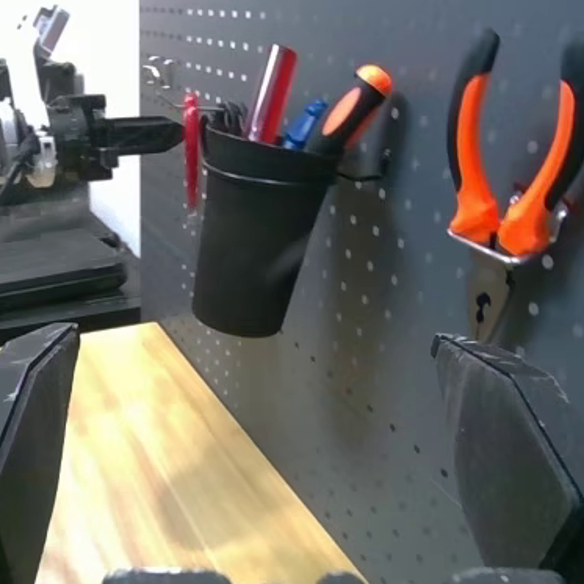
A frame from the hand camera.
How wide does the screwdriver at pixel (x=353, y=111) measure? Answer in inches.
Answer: approximately 1 in
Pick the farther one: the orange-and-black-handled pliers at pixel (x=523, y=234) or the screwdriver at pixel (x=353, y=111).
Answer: the screwdriver
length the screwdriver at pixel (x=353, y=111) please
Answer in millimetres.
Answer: approximately 57 mm
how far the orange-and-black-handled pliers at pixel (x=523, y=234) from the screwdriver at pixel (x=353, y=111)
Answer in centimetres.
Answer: approximately 13 cm
